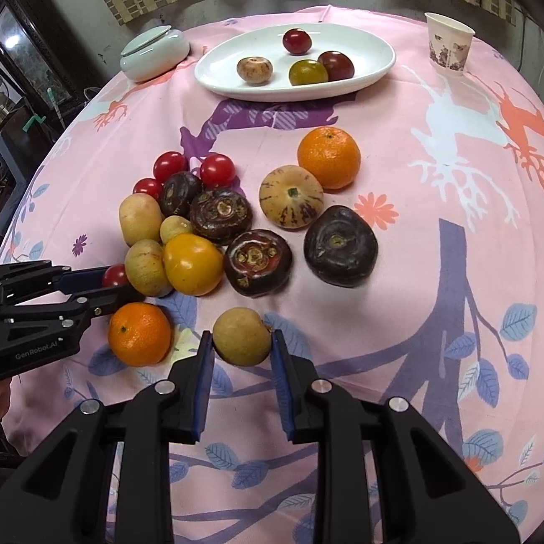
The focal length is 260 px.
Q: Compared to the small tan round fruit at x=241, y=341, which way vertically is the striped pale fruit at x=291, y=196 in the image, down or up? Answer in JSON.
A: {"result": "up"}
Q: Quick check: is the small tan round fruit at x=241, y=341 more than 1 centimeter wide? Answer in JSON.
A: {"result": true}
